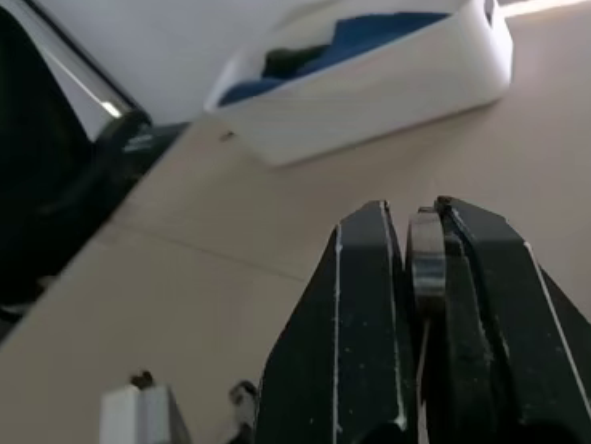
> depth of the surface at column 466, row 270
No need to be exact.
7 centimeters
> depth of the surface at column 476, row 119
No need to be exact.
49 centimeters
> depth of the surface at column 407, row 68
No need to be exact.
47 centimeters
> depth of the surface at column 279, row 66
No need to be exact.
59 centimeters
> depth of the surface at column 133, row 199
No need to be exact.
79 centimeters
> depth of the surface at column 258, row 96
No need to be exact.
53 centimeters
